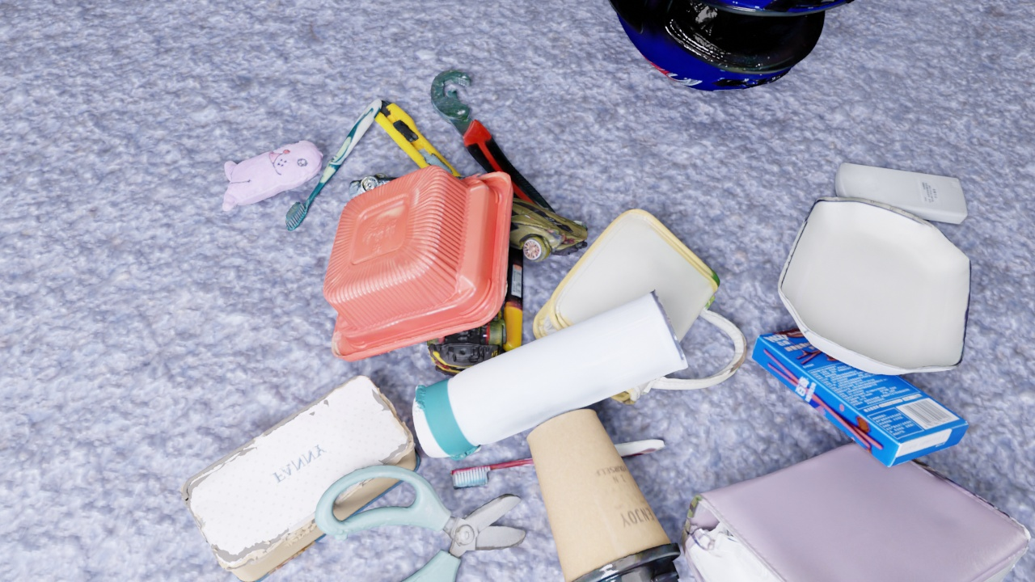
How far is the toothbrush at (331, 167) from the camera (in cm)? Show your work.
Edges: (382, 101), (287, 227)
Actual span across the line of sight ≈ 16.8 cm
Apparent span = sqrt((382 - 287)^2 + (227 - 101)^2) = 158 px
Focal length ≈ 740 px
Distance from the camera = focal length * actual span / apparent span = 740 * 16.8 / 158 = 78.7 cm
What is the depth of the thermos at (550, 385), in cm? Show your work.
Edges: (415, 430), (672, 328)
Actual span across the line of sight ≈ 22.5 cm
Apparent span = sqrt((672 - 415)^2 + (430 - 328)^2) = 277 px
Distance from the camera = focal length * actual span / apparent span = 740 * 22.5 / 277 = 60.1 cm
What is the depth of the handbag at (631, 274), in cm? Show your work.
Edges: (581, 255), (727, 378)
Actual span across the line of sight ≈ 17.8 cm
Apparent span = sqrt((727 - 581)^2 + (378 - 255)^2) = 191 px
Distance from the camera = focal length * actual span / apparent span = 740 * 17.8 / 191 = 69.0 cm
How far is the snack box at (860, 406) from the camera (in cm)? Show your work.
Edges: (764, 334), (936, 450)
Actual span across the line of sight ≈ 17.8 cm
Apparent span = sqrt((936 - 764)^2 + (450 - 334)^2) = 207 px
Distance from the camera = focal length * actual span / apparent span = 740 * 17.8 / 207 = 63.6 cm
